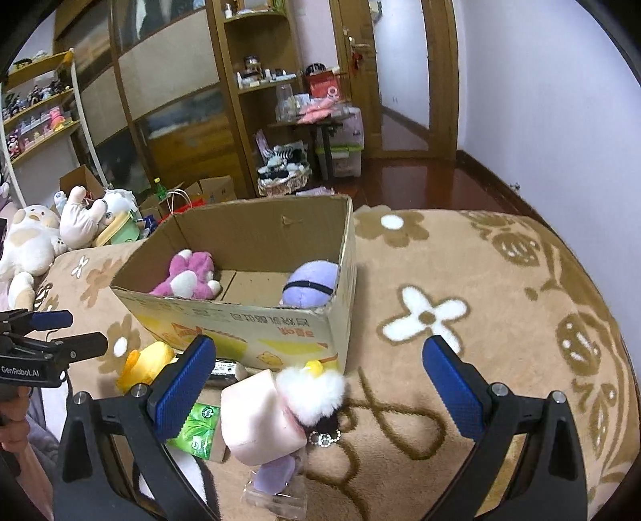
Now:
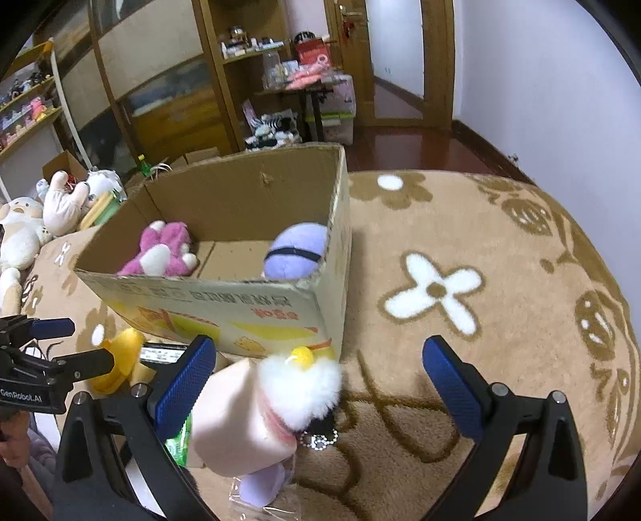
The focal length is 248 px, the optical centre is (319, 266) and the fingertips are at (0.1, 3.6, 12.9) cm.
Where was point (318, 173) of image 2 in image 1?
[330, 219]
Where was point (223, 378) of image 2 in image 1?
[247, 384]
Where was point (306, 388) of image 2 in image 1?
[317, 391]
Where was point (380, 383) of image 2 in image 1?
[377, 393]
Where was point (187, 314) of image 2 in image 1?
[221, 332]
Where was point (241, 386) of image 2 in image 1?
[264, 390]
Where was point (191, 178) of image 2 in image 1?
[218, 214]
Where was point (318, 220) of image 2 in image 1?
[330, 258]
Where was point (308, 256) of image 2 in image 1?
[320, 289]
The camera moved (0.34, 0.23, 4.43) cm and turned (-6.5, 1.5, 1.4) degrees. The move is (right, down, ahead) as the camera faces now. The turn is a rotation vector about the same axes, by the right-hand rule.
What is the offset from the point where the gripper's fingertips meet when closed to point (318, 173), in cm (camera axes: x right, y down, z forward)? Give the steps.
In image 1: (330, 219)
Lens distortion: too large to triangulate
Depth by eye ≈ 21.0 cm
Right of the camera ≈ -0.1 cm
Down from the camera ≈ -8.3 cm
Offset = (right, down, depth) - fingertips = (-0.1, -8.3, 21.0) - (0.1, 3.6, 12.9) = (-0.2, -11.9, 8.1) cm
Is that point where the fingertips would close? no
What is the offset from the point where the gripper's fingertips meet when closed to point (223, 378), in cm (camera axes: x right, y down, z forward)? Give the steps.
In image 1: (247, 384)
Lens distortion: too large to triangulate
Depth by eye ≈ 14.6 cm
Right of the camera ≈ -6.5 cm
Down from the camera ≈ 7.6 cm
Offset = (right, down, depth) - fingertips = (-6.5, 7.6, 14.6) - (0.1, 3.6, 12.9) = (-6.6, 4.0, 1.7) cm
Is that point where the fingertips would close? no
